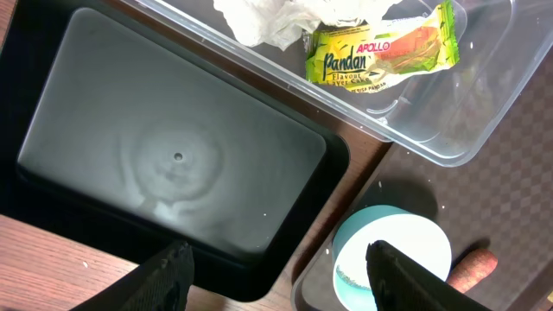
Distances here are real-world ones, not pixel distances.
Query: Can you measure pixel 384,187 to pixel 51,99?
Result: About 12.9 in apart.
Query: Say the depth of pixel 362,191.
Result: The depth is 11.6 in.
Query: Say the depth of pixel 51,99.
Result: It's 9.6 in away.
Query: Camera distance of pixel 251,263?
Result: Somewhere near 12.1 in.
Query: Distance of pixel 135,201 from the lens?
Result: Approximately 10.8 in.
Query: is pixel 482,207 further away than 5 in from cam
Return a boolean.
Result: True
